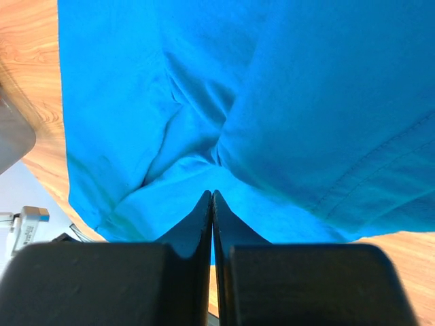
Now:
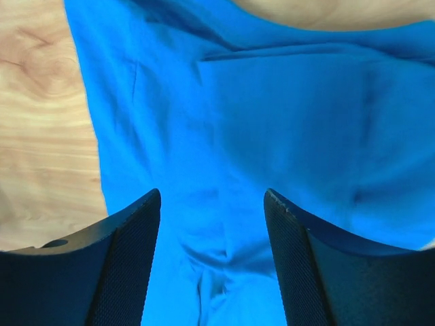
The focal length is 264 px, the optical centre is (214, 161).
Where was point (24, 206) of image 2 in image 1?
[43, 105]
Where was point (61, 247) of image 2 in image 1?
on the gripper
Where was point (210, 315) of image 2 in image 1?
hidden
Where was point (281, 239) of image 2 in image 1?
on the gripper
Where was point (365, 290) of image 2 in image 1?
on the gripper
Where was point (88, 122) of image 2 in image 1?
out of view
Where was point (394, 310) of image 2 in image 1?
on the gripper
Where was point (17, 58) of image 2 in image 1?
out of view
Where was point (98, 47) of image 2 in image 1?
out of view
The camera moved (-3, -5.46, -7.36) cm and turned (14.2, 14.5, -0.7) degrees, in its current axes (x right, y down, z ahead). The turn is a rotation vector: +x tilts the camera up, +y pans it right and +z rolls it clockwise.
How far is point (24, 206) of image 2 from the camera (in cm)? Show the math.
Same point in image 1: (43, 105)
Lens distortion: small
Without the rotation = (43, 105) rotated by (-14.2, -14.5, 0.7) degrees = (-66, 163)
Disparity in x = -66 - 24 = -90 px
Pixels from centre = -66 - 214 = -280 px
Depth = (focal length * move right - pixels from centre * move ahead) / disparity = (264 * (-3) - (-280) * (-7.36)) / (-90) = (-792 - 2060.8) / (-90) = -2852.8 / (-90) = 31.7 cm
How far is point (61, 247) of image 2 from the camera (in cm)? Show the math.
Same point in image 1: it moves with the camera, so can't triangulate
Depth by eye ~ 7.2 cm
